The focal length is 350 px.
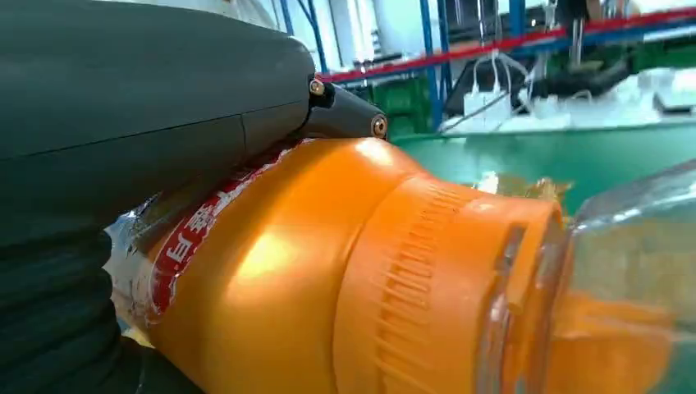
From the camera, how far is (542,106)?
660 mm

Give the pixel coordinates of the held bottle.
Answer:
[272,272]

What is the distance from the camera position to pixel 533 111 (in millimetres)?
663
